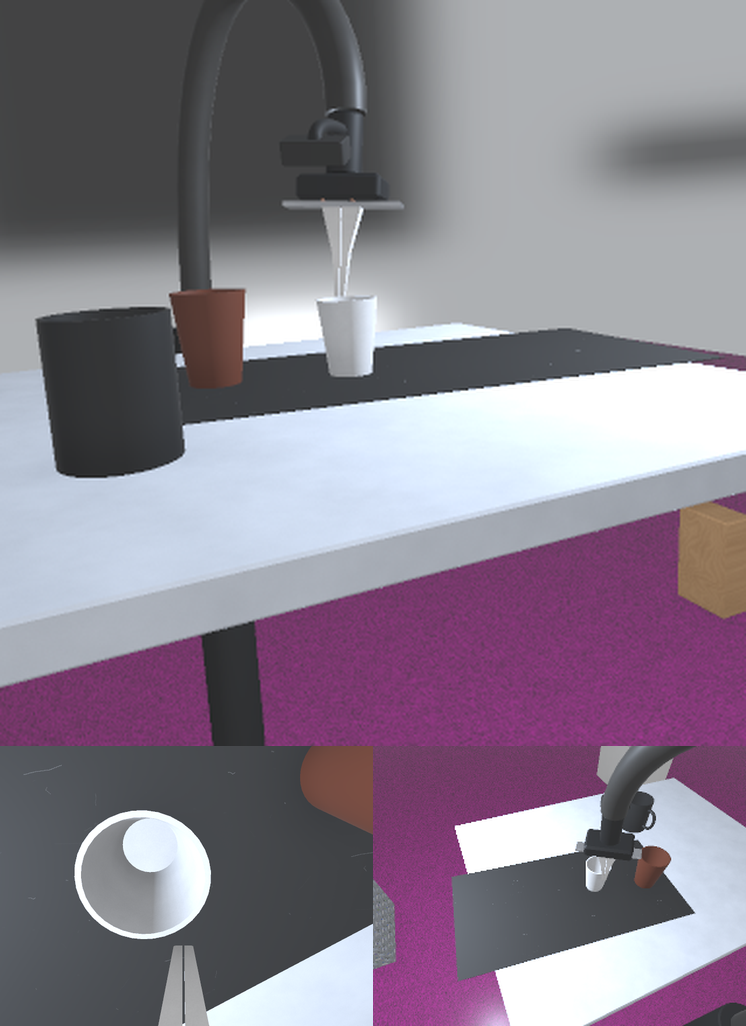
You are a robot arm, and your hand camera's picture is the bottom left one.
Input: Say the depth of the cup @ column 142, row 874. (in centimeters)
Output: 21.5 centimeters
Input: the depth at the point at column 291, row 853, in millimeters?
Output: 229 millimeters
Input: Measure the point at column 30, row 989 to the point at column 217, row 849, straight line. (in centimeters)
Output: 20.0 centimeters
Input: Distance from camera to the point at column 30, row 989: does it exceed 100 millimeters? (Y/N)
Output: Y
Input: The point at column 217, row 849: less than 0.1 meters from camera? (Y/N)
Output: N
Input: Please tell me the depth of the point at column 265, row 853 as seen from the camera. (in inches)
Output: 9.0 inches
